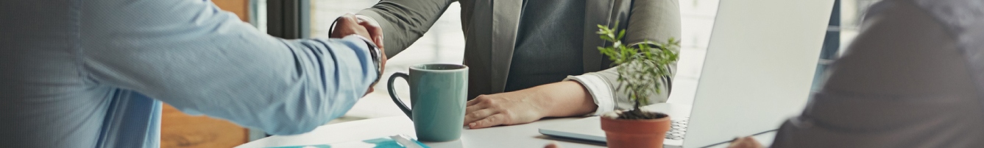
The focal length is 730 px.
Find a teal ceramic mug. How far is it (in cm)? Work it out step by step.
Pixel: (435, 100)
Edge pixels: (428, 64), (441, 140)
Size in pixels = √((441 - 428)² + (140 - 64)²) = 77 px
True size ≈ 10.5 cm
Depth = focal length × true size / size in pixels = 730 × 10.5 / 77 = 99.5 cm
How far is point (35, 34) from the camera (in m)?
0.74
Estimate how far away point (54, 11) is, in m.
0.74
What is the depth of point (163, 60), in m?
0.78
